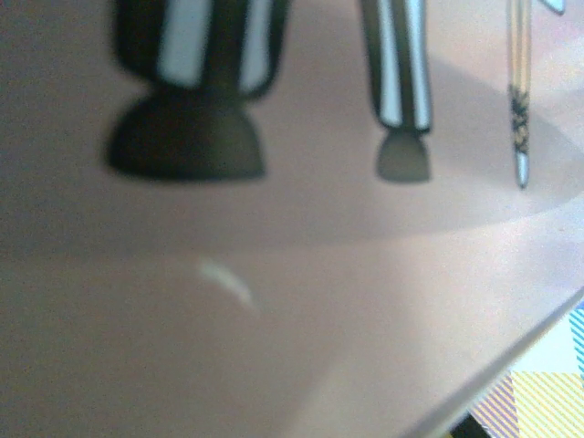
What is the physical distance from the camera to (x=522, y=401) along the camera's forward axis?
1.636ft

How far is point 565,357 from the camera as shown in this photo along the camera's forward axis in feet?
1.658

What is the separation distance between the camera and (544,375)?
504mm

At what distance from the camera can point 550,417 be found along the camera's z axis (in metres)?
0.488

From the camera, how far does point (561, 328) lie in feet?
1.699

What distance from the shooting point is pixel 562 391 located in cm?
49.4

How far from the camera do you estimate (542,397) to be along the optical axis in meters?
0.496

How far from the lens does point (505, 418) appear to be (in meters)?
0.496

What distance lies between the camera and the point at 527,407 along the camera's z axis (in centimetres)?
49.6
